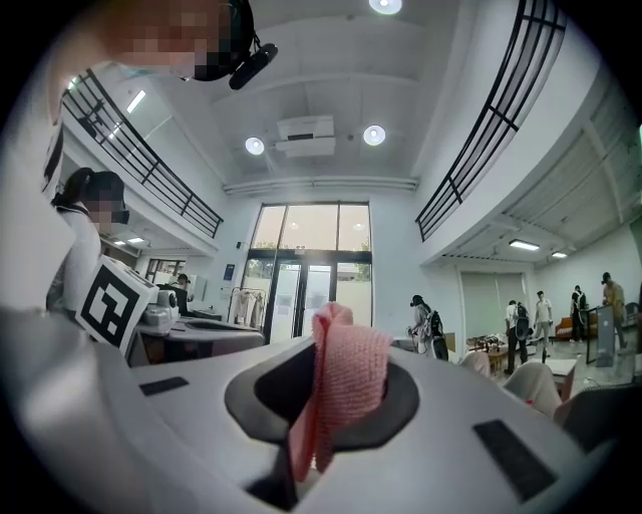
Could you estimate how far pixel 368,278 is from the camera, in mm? 3748 millimetres
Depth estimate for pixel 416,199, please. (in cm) 389.5 centimetres
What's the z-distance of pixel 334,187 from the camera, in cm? 430.0 centimetres
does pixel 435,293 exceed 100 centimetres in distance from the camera yes
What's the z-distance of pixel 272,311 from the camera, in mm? 3681 millimetres
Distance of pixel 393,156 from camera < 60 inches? no
